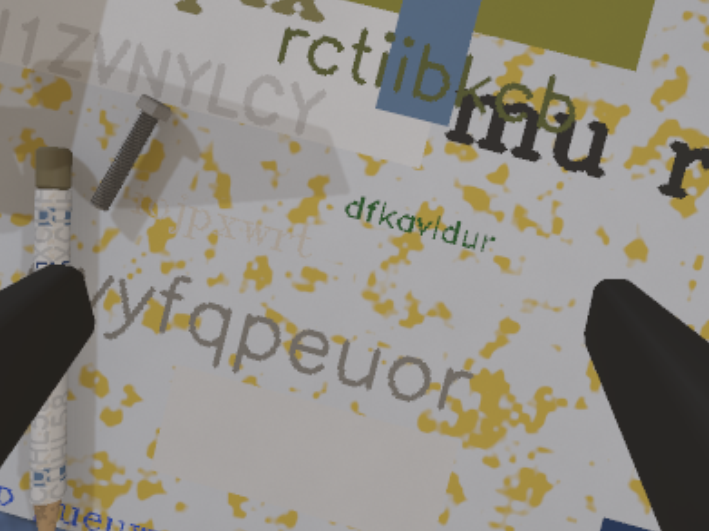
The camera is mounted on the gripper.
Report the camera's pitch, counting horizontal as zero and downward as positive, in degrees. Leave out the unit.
81

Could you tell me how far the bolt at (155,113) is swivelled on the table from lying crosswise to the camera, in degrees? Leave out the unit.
60

